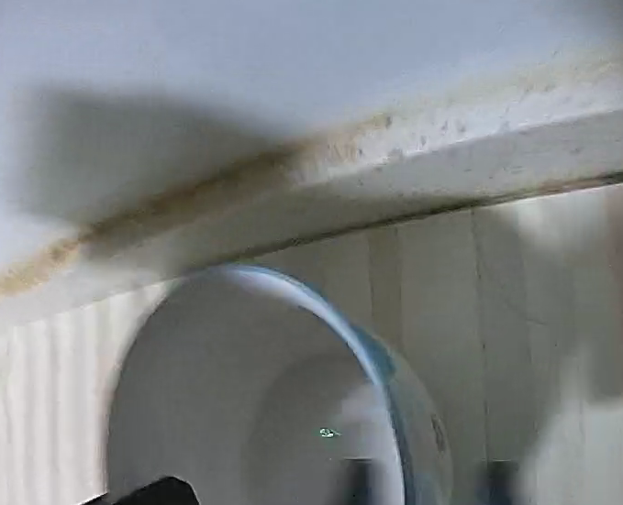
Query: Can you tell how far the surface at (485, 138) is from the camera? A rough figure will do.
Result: That's 5 in.
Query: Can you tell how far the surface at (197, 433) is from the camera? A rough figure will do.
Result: That's 8 in.
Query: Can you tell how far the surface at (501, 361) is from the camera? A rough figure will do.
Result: That's 6 in.
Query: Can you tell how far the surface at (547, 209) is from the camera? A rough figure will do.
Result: That's 6 in.
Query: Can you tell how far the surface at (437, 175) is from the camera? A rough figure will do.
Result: That's 6 in.
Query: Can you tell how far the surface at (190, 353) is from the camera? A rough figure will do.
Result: That's 7 in.
